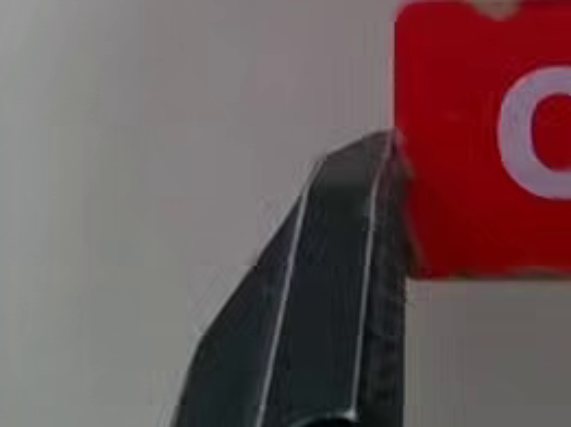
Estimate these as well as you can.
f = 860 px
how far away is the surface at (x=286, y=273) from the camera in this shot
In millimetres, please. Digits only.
74
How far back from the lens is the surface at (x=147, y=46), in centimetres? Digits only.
13.0
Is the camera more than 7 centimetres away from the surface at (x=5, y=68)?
Yes.
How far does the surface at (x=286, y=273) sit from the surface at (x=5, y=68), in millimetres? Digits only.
80
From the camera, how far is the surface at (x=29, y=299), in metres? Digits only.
0.140
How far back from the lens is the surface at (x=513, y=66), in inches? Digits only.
3.7
